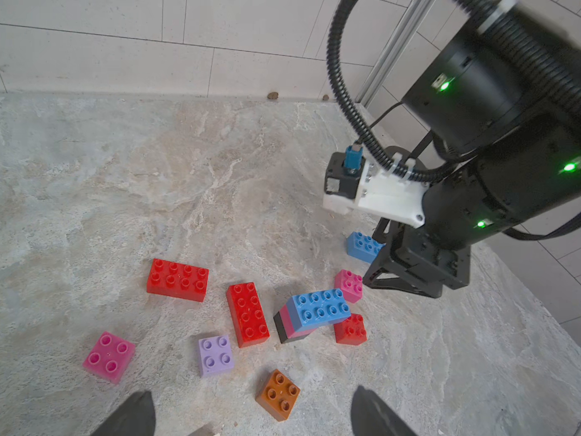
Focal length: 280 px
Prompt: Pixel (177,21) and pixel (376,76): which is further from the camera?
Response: pixel (376,76)

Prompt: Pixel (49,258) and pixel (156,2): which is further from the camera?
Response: pixel (156,2)

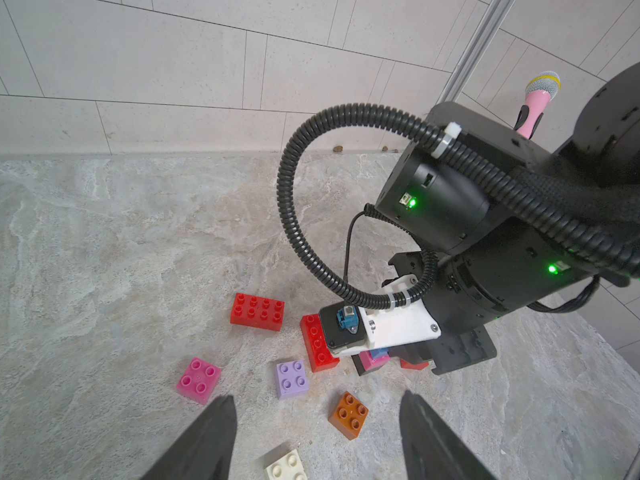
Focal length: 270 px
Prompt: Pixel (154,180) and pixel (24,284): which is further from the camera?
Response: pixel (154,180)

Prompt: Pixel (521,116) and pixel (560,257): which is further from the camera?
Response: pixel (521,116)

